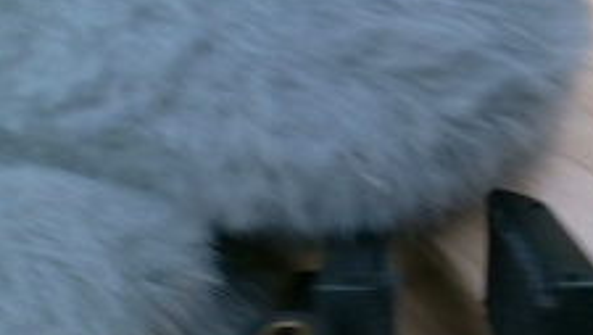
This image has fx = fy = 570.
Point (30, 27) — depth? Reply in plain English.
The depth is 3.9 inches.
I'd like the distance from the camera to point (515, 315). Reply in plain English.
Somewhere near 2.9 inches.
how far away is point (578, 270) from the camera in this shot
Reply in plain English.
I'd estimate 2.6 inches.
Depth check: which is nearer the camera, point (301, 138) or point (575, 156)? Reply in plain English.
The closer one is point (301, 138).
